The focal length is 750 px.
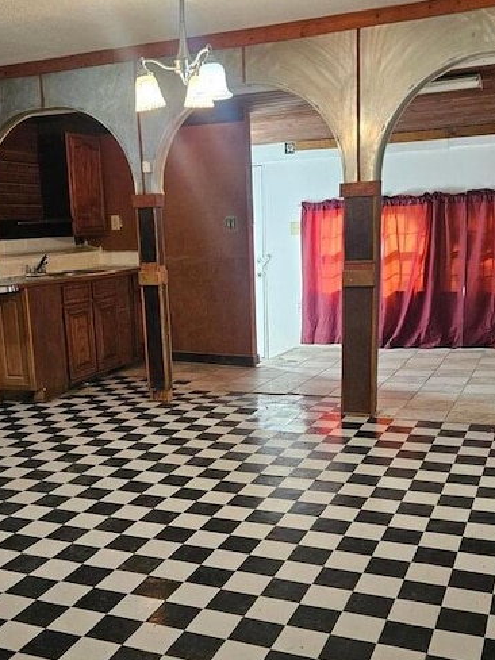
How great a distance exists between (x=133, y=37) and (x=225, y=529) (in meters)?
3.56

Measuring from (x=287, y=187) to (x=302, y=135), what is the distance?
1.95 meters

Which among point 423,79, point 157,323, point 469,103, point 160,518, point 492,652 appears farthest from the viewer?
point 469,103

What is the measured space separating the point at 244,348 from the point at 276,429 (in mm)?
2323

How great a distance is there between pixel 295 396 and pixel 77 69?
9.91 feet

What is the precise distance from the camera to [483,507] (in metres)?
3.67

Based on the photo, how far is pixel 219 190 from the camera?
24.0ft

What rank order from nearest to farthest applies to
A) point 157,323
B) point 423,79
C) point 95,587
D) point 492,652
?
point 492,652 → point 95,587 → point 423,79 → point 157,323

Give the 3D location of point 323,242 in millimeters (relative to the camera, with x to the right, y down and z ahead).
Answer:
(985, -1114, 10090)

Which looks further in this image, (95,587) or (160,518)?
(160,518)

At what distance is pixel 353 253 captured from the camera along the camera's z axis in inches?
206

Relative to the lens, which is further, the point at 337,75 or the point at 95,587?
the point at 337,75

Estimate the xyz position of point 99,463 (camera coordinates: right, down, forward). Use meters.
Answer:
(-0.91, 0.82, 4.51)

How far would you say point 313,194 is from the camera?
10274mm

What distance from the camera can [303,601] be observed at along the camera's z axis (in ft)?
9.17

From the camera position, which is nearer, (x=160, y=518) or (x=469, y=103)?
(x=160, y=518)

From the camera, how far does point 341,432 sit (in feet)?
16.5

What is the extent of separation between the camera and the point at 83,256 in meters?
7.58

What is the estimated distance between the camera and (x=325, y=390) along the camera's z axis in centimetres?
627

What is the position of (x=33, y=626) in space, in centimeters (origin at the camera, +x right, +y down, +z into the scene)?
(-79, 109, 263)

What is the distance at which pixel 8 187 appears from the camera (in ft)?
23.2

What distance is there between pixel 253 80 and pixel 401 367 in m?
3.32

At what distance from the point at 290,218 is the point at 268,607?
322 inches
